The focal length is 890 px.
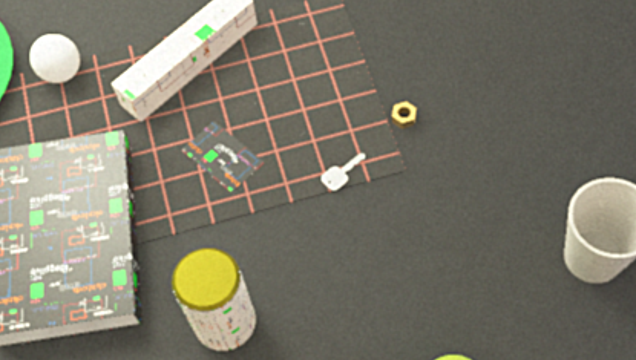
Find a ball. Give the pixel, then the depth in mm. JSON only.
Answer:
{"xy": [54, 58], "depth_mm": 1075}

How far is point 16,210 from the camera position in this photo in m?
0.994

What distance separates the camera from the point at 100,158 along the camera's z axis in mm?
1021

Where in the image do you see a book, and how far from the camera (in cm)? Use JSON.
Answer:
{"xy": [60, 239], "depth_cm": 97.2}

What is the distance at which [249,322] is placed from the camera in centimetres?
91.5

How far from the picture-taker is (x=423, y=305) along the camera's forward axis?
3.108 feet

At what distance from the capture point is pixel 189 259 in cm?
85.6

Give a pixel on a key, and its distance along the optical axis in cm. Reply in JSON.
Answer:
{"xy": [339, 175], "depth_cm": 102.7}

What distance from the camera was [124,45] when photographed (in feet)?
3.760

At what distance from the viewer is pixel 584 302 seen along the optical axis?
0.938 m

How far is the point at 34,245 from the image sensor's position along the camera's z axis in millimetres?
970
